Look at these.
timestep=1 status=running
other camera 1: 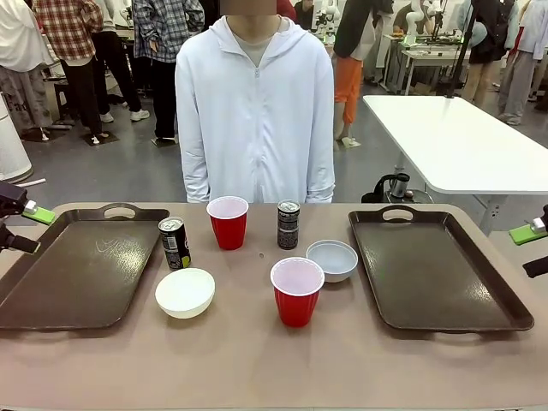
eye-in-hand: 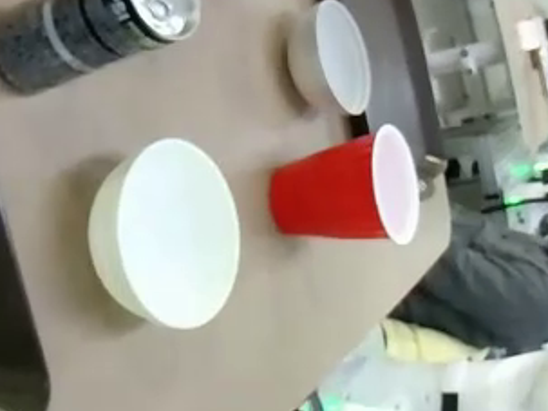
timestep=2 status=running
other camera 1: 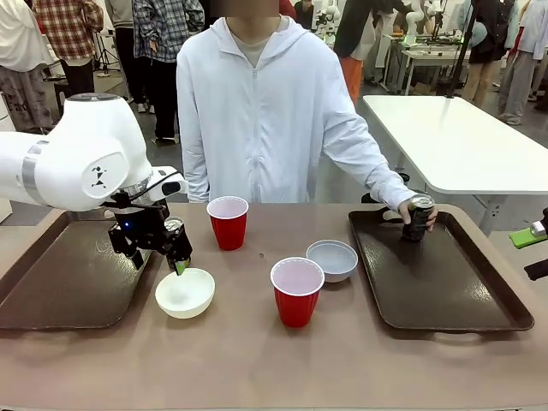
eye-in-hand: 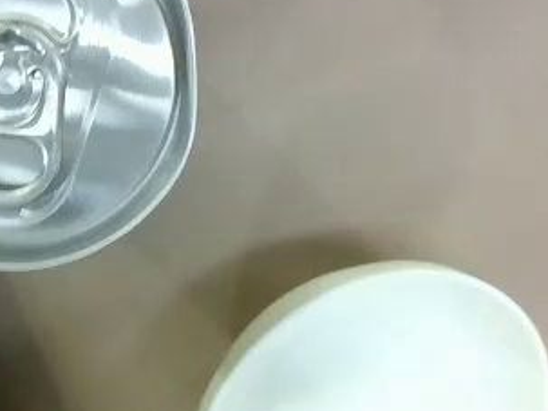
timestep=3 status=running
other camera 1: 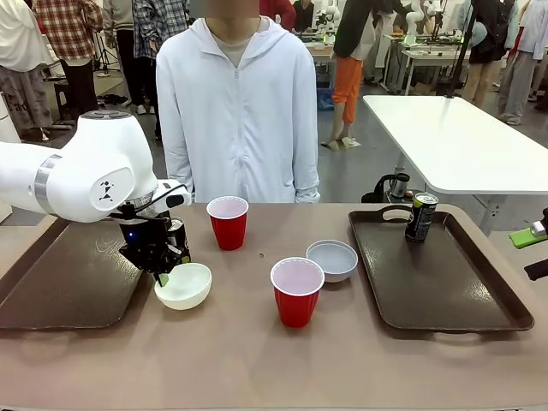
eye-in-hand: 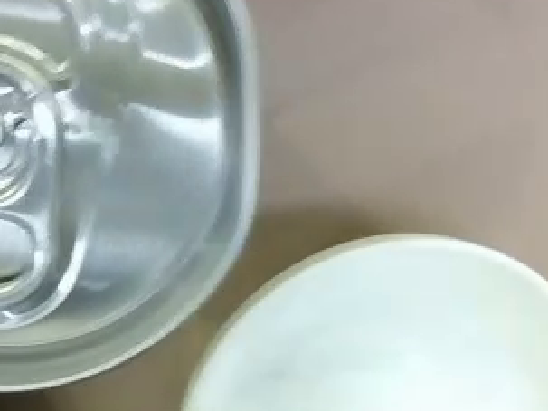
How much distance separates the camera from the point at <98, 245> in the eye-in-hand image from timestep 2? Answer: Close to 8.4 centimetres.
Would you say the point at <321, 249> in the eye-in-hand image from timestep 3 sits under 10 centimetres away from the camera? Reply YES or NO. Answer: NO
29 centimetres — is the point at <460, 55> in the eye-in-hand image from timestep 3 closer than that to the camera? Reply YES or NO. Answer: YES
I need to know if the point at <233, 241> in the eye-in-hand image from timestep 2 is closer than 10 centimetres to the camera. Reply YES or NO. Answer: NO
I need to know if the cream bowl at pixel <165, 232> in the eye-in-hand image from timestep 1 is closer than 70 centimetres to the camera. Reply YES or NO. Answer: YES
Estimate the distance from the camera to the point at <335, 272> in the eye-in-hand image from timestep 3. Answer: Roughly 16.0 centimetres from the viewpoint.
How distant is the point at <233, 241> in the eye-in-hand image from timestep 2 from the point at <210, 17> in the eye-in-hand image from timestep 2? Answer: Best guess: 6.9 centimetres.
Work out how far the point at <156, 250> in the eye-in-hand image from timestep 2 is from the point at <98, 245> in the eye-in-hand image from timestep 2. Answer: The distance is about 11.6 centimetres.
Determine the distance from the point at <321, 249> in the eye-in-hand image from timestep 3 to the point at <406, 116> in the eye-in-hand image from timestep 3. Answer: Best guess: 4.3 centimetres.
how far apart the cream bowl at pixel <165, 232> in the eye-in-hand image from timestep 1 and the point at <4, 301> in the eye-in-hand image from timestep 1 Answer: Best guess: 10.5 centimetres.
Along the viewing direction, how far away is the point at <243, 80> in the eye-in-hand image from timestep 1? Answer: Somewhere near 55.7 centimetres.
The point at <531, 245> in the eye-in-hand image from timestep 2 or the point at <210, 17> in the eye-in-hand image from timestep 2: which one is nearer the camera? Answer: Closer: the point at <210, 17> in the eye-in-hand image from timestep 2
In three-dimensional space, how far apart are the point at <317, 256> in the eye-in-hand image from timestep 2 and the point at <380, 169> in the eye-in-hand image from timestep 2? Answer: About 3.5 centimetres apart.
